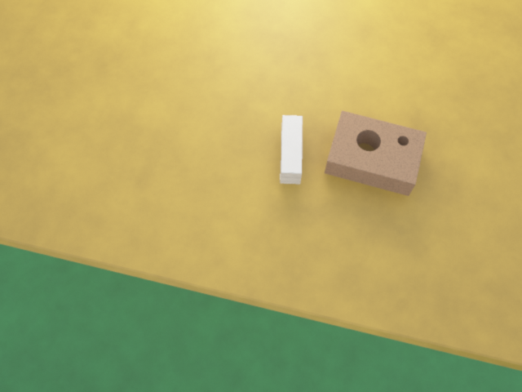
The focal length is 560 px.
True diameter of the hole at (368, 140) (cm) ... 3
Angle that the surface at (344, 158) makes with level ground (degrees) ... 0
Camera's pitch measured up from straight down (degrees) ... 24
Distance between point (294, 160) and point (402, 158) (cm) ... 13
